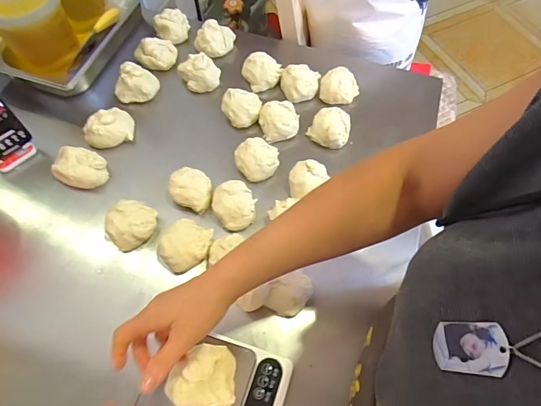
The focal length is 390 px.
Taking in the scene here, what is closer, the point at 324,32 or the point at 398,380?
the point at 398,380

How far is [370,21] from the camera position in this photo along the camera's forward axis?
0.776 m

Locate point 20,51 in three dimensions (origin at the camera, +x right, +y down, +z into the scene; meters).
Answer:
(-0.419, -0.255, 0.674)

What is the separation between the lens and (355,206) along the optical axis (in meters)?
0.372

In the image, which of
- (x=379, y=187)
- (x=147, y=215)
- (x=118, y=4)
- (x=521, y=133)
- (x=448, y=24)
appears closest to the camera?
(x=521, y=133)

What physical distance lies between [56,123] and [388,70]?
0.642 metres

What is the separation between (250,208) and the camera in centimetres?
60.1

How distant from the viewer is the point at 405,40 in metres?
0.821

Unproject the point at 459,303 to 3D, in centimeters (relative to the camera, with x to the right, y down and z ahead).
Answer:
(11.4, 6.0, 22.8)

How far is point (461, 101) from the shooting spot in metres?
1.707

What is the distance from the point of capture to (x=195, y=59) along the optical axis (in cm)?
71.4

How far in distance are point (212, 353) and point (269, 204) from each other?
25.7cm

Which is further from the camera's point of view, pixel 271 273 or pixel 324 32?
pixel 324 32

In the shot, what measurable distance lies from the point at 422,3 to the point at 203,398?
2.772ft

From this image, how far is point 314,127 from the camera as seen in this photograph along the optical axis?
662 millimetres

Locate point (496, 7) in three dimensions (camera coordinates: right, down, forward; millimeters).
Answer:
(1234, -1067, 2043)

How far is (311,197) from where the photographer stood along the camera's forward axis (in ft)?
1.264

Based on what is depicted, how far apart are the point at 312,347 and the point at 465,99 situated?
1.586m

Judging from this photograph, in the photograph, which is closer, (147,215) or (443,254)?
(443,254)

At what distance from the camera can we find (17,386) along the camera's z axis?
0.948m

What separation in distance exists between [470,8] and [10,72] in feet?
7.258

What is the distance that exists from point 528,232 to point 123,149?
62.7cm

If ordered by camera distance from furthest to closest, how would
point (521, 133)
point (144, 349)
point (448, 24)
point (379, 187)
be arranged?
point (448, 24) → point (144, 349) → point (379, 187) → point (521, 133)
